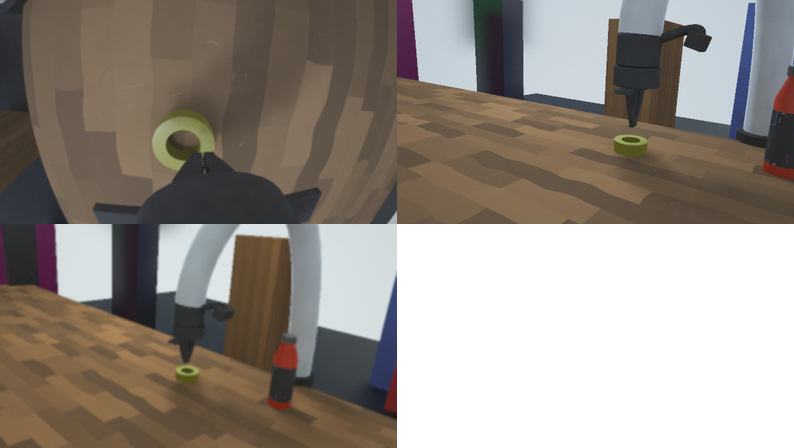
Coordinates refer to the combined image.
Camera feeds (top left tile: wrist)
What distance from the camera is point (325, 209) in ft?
0.819

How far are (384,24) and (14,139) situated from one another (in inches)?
64.11

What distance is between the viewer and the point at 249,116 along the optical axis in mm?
184

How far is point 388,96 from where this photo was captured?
0.185 m

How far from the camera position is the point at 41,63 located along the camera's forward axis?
155mm

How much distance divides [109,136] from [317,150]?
9.58 inches

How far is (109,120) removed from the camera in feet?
0.591

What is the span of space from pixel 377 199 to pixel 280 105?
1.284 feet

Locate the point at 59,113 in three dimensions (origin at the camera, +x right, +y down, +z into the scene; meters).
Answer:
(-0.155, 0.003, 0.175)

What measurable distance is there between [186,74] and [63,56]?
0.128 m

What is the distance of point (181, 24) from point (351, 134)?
248mm

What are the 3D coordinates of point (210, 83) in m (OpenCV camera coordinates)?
(0.011, -0.026, 0.172)

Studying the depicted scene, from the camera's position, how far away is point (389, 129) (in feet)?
0.670

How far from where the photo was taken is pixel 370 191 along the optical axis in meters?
0.252

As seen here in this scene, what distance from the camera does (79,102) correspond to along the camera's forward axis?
0.172 metres

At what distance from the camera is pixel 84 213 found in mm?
230

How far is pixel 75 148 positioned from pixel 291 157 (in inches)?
9.98

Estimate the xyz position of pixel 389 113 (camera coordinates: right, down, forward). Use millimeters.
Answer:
(299, 5, 195)
